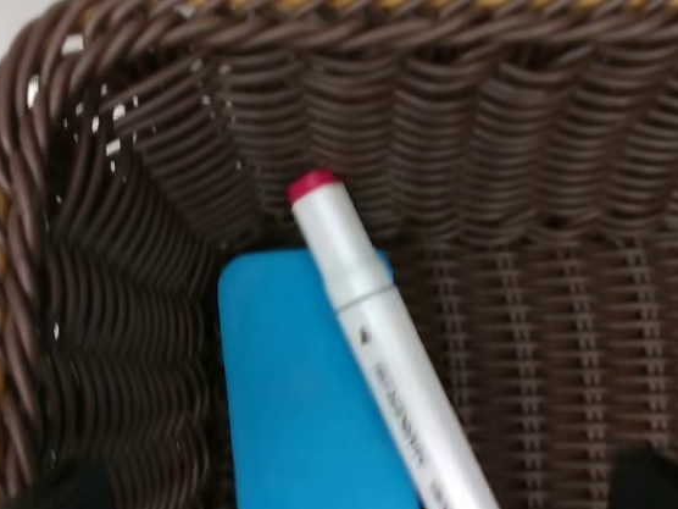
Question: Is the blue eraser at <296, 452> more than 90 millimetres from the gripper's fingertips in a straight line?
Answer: yes

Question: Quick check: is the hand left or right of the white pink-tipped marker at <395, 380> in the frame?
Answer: left

